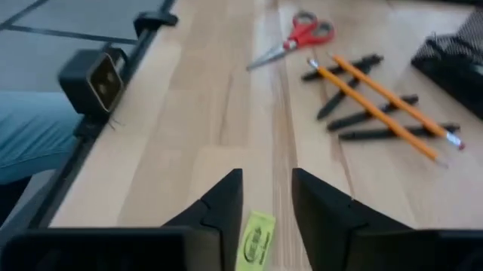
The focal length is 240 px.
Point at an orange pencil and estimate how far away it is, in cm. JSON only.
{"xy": [428, 123], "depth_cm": 25.3}
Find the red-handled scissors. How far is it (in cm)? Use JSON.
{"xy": [312, 33], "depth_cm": 37.2}
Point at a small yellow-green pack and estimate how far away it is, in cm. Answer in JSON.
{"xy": [253, 245], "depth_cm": 17.4}
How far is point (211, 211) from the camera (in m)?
0.066
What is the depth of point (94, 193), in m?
0.189
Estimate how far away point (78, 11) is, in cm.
200.2
